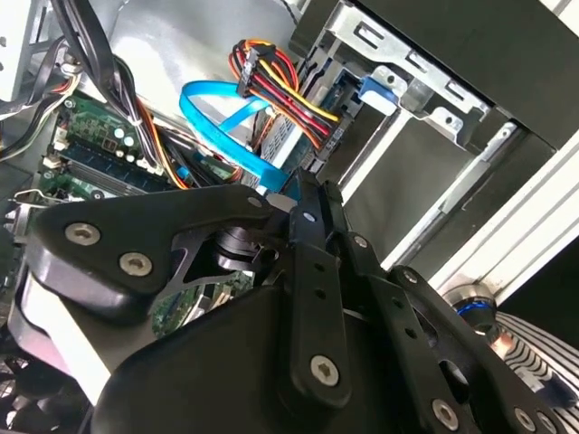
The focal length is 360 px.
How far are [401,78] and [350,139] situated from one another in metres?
0.036

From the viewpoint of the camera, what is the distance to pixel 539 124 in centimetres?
15.5

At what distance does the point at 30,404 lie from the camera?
11.72 inches

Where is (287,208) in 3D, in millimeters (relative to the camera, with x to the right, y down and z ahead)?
(0, -2, 124)

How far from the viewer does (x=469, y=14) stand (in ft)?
0.430

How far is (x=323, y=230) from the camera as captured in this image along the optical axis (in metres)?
0.117

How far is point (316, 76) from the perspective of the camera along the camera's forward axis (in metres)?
0.204

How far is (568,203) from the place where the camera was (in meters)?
0.391

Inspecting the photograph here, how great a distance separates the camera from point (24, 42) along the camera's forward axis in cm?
13.8

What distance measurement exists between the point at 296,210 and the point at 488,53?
0.326 feet

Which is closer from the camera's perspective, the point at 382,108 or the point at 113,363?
the point at 113,363

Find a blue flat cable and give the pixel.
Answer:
[244,114]

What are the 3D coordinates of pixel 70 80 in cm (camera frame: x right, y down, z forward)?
(-15.8, -9.9, 25.8)

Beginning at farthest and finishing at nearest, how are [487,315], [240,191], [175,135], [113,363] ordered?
1. [487,315]
2. [175,135]
3. [240,191]
4. [113,363]

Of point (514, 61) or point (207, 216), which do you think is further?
point (514, 61)

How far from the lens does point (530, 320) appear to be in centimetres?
62.6

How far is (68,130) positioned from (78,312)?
0.288 meters

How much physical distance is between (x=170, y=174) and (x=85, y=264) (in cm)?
21.8
